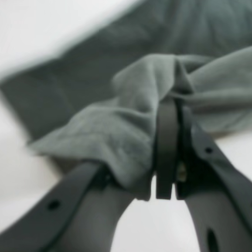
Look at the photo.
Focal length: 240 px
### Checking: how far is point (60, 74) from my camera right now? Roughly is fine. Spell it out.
Twenty-eight centimetres.

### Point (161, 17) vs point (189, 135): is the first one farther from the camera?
Yes.

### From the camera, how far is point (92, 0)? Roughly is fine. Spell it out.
Twenty-seven centimetres.

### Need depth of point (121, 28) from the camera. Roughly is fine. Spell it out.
Twenty-seven centimetres.

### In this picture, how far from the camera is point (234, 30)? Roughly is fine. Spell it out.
Twenty-four centimetres.

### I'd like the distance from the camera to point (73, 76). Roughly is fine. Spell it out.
Twenty-eight centimetres.

